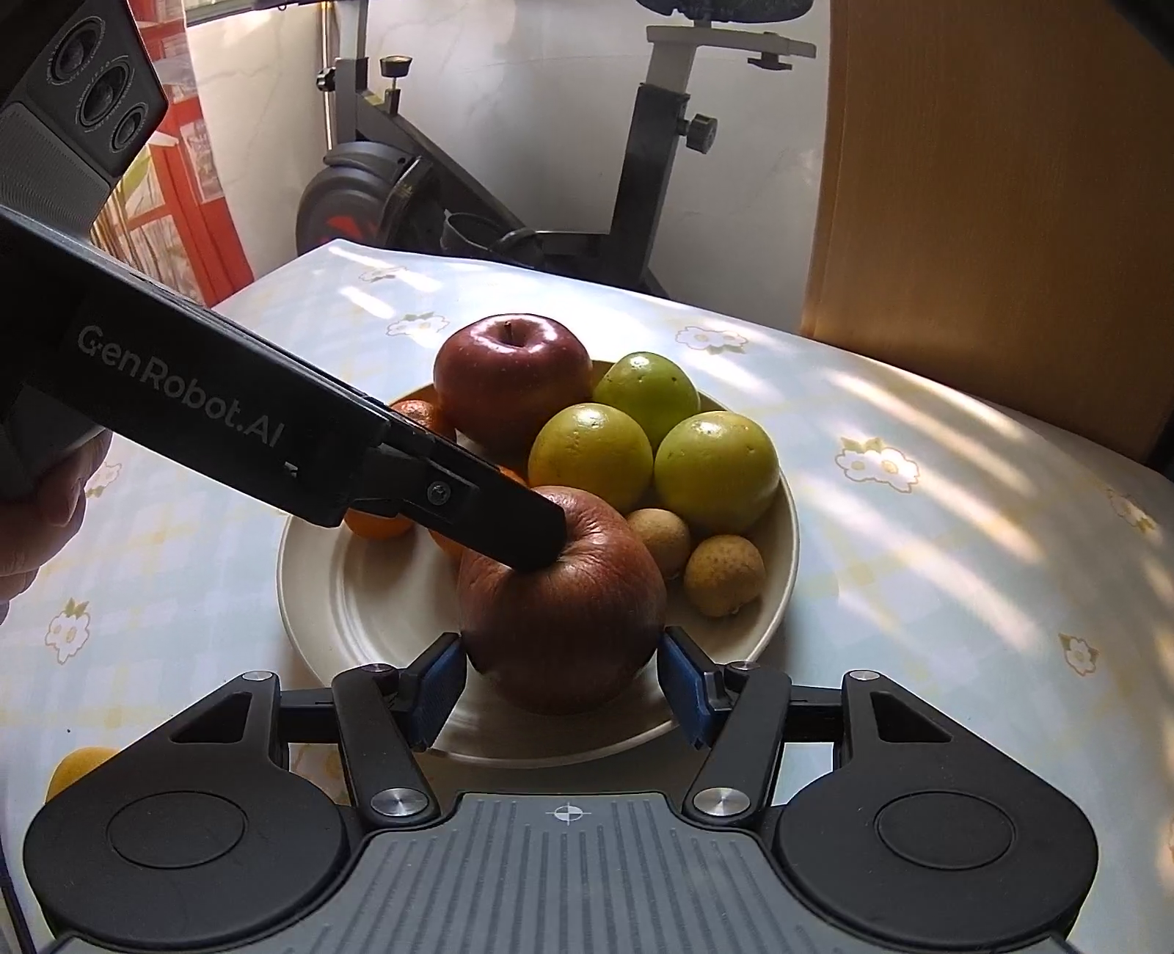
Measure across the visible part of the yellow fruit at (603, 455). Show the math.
Actual size: about 4.3 cm
Opposite edges: (538, 436), (651, 470)
Size in the image = sqrt((651 - 538)^2 + (470 - 436)^2) = 118 px
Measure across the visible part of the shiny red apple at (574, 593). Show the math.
Actual size: about 4.8 cm
Opposite edges: (485, 675), (637, 536)
Size in the image = sqrt((637 - 485)^2 + (675 - 536)^2) = 206 px
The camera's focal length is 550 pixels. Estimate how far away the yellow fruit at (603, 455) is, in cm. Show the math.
Depth = focal length * actual size / size in the image = 550 * 4.3 / 118 = 20.0 cm
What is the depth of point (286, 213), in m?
1.057
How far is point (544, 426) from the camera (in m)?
0.207
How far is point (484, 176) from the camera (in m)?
1.040
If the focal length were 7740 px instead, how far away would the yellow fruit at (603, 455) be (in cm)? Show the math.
Depth = focal length * actual size / size in the image = 7740 * 4.3 / 118 = 282.1 cm
